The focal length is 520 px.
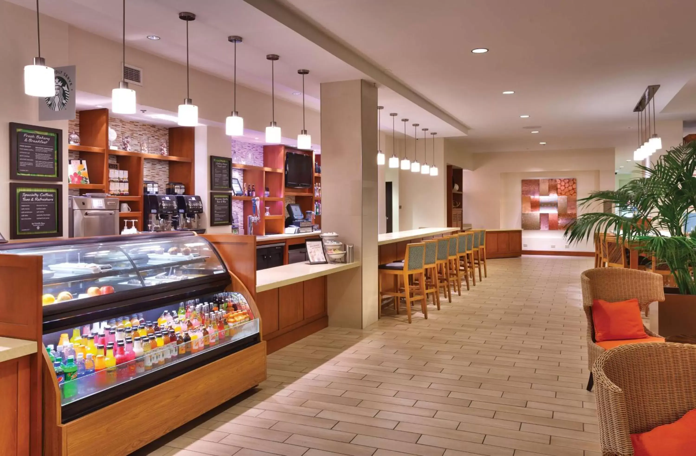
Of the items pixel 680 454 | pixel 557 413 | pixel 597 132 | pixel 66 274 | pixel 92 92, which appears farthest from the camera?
pixel 597 132

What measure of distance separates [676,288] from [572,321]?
2.33 meters

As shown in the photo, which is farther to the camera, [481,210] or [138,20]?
[481,210]

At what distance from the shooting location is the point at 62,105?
4.50 m

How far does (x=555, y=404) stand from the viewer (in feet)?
12.1

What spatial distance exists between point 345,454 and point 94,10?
3994mm

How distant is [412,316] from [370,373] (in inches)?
96.9

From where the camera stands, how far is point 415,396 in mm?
3859

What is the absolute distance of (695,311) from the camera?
3920mm

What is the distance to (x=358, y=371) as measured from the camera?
445 centimetres

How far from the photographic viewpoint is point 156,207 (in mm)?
6344

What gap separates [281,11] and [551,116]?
6.67 meters

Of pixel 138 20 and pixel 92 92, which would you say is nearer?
pixel 138 20

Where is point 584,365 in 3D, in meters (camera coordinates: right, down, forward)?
(2.10, 1.22, 4.63)

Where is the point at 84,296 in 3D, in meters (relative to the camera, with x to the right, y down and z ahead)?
(-1.44, 0.37, 2.84)

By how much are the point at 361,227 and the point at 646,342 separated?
11.3 ft

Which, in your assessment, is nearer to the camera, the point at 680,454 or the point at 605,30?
the point at 680,454

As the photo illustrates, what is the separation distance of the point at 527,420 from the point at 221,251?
250 cm

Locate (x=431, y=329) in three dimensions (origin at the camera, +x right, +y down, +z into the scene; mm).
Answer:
(964, 1171, 6008)

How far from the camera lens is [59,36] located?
4.66 m

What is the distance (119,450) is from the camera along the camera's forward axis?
2.69 m

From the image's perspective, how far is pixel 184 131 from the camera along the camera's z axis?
22.8 feet

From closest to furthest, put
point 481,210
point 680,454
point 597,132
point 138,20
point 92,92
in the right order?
point 680,454
point 138,20
point 92,92
point 597,132
point 481,210
